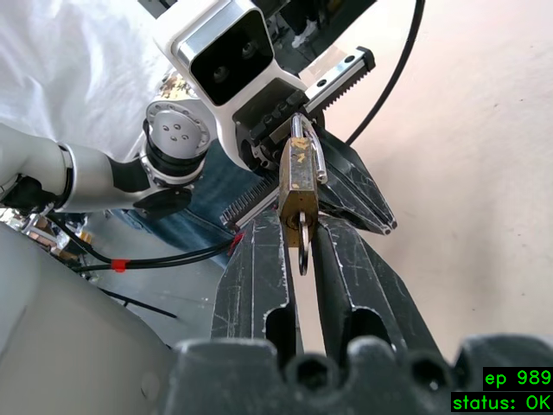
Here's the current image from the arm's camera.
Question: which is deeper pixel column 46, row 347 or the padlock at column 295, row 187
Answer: My answer is pixel column 46, row 347.

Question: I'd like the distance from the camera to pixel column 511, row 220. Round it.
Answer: 21 cm, roughly.

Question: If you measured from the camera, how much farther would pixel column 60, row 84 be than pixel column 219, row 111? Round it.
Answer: About 30 cm.

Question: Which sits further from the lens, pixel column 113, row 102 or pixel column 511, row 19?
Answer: Pixel column 113, row 102, I'd say.

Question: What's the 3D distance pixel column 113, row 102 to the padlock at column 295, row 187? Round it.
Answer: Somewhere around 49 cm.

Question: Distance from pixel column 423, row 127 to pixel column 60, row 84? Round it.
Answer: It comes to 47 cm.

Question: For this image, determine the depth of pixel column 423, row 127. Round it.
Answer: I'd estimate 32 cm.

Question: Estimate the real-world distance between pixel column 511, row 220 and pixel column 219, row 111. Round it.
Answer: It comes to 19 cm.

